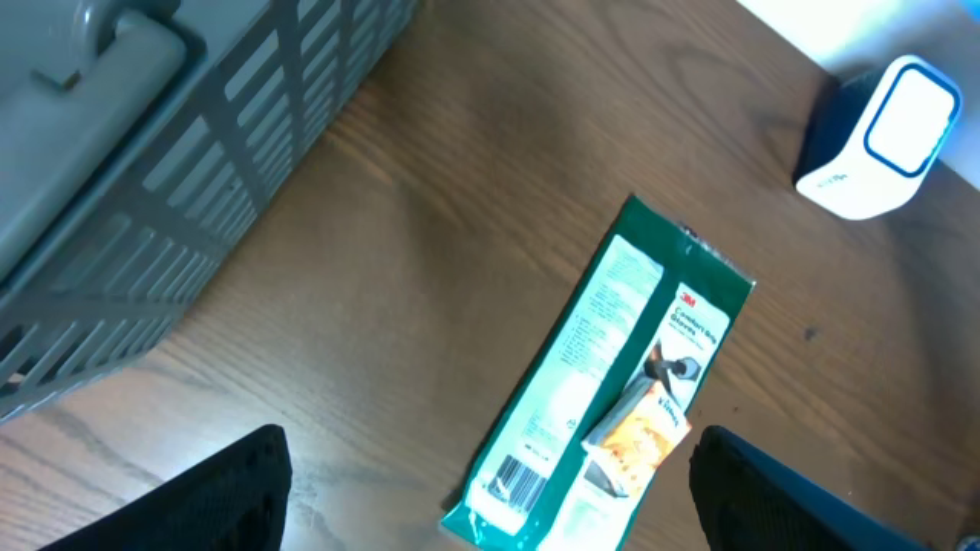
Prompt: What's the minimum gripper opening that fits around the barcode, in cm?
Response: 4 centimetres.

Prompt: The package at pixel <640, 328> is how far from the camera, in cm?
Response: 40 centimetres.

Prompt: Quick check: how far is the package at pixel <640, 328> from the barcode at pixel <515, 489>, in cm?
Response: 16 centimetres.

